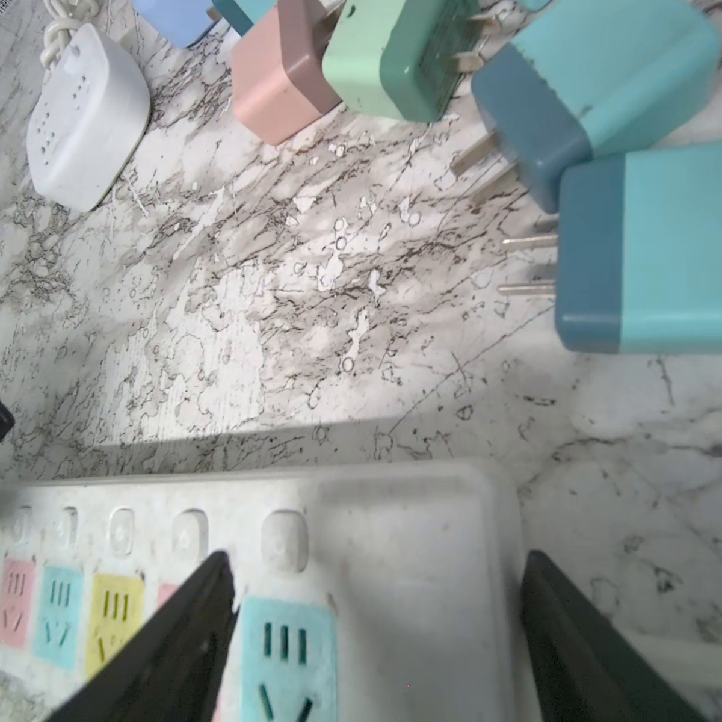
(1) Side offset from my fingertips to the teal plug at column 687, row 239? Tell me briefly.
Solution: Looks like 65 mm to the right.
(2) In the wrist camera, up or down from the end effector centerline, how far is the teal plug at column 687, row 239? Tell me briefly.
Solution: About 68 mm up.
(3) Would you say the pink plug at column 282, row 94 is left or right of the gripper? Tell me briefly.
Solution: Left, no doubt.
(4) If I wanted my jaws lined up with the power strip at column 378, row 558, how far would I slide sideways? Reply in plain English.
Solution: Roughly 1 mm to the right for the power strip at column 378, row 558.
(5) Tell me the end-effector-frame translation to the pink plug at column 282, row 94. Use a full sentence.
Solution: Move 37 mm to the left, 99 mm up and 132 mm forward.
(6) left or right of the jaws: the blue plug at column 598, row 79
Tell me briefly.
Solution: Right, as far as I can tell.
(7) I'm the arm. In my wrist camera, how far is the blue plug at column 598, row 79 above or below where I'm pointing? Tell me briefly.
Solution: Moving 97 mm up aligns it.
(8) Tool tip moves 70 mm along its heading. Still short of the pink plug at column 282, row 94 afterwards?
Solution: Yes.
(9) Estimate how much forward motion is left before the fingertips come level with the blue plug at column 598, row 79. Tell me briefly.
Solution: About 52 mm.
